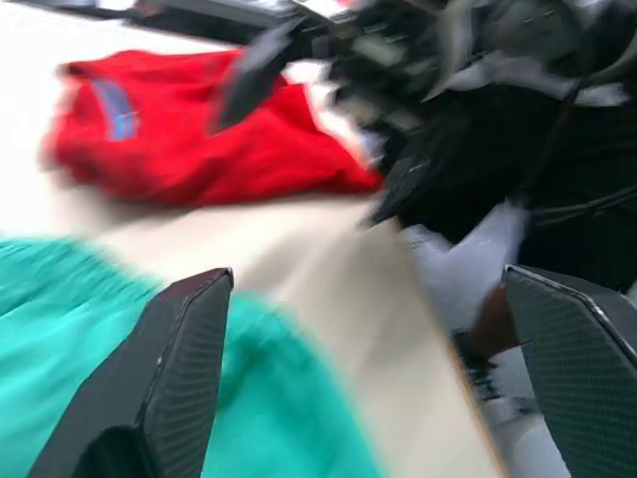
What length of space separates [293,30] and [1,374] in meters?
0.182

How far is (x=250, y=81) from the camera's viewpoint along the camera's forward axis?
0.696 feet

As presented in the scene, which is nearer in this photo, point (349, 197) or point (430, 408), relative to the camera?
point (430, 408)

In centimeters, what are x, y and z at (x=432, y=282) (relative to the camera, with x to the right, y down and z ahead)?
(6.9, 2.7, 28.5)

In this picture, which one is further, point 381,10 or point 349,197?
point 349,197

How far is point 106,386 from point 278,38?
196mm

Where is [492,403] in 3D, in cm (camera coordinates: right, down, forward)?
(8.7, 8.2, 23.1)

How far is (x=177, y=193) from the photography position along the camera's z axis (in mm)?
275

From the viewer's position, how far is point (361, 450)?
0.557 ft

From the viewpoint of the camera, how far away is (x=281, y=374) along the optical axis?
0.183 metres

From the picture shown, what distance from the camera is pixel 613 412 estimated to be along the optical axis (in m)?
0.065

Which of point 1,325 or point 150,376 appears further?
point 1,325

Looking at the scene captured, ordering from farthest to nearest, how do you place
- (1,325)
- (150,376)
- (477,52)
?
(477,52), (1,325), (150,376)

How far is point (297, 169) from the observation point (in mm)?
323

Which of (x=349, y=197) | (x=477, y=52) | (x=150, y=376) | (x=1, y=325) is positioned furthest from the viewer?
(x=349, y=197)

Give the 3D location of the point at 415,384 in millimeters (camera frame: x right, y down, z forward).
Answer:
(44, 66, 210)

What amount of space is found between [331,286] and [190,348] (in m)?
0.184

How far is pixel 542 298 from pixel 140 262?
19.3 centimetres

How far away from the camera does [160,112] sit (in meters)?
0.345

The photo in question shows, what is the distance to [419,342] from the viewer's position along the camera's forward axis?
0.236 meters

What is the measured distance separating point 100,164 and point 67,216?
40 millimetres

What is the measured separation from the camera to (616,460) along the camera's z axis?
65 mm

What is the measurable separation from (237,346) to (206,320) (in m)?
0.108
